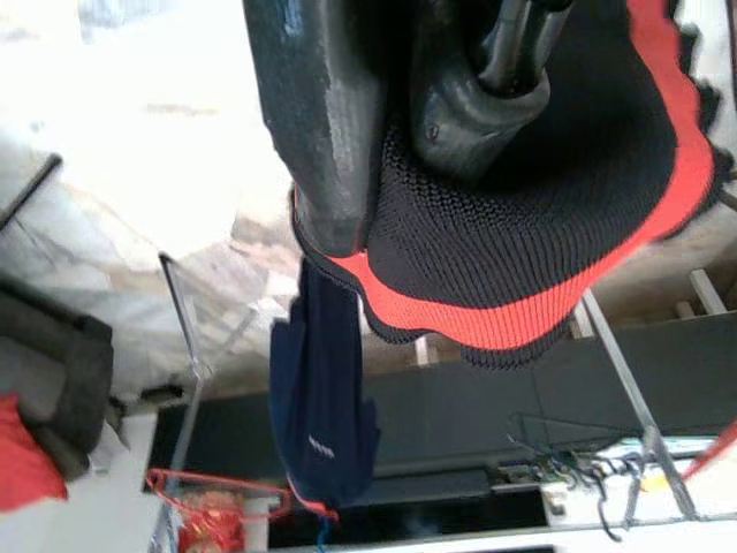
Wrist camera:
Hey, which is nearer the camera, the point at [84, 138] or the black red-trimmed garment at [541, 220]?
the black red-trimmed garment at [541, 220]
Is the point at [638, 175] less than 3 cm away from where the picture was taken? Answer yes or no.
no
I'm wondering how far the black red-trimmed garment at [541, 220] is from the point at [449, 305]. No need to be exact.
2 cm
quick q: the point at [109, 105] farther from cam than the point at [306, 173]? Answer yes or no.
yes
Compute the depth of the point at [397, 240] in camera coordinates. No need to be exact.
7 cm
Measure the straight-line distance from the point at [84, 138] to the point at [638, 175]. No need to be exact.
125 cm
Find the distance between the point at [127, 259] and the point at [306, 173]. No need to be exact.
158 cm
